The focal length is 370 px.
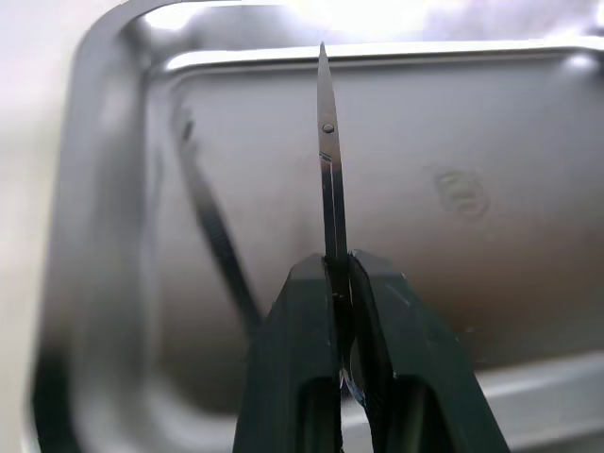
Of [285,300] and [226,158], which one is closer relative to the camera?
[285,300]

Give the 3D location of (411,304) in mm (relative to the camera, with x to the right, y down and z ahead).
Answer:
(20, 15, 70)

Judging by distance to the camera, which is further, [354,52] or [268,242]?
[354,52]

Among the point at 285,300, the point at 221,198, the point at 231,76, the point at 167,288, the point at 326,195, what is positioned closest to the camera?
the point at 285,300

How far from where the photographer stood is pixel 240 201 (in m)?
0.15

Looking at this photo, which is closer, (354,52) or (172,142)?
(172,142)

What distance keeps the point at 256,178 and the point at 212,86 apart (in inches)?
2.52

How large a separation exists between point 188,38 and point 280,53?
4.9cm

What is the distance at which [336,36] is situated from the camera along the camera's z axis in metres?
0.21

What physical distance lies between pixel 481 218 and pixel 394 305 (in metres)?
0.11

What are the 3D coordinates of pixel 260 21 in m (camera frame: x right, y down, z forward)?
(-0.023, -0.110, 0.200)

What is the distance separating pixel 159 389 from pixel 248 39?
0.577 ft

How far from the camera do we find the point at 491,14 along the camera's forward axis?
22.8 cm

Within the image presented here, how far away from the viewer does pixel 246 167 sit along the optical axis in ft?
0.55

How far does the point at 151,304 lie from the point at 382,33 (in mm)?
192

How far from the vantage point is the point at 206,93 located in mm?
187

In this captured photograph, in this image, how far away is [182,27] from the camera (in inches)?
7.48

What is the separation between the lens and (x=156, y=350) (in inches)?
4.66

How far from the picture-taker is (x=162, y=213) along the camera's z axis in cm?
14.5

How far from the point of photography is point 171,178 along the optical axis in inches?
6.10

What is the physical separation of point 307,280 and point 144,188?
0.10 m

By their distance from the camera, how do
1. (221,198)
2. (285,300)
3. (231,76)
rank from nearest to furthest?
(285,300) → (221,198) → (231,76)

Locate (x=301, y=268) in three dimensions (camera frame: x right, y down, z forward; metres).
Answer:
(0.000, 0.010, 0.083)
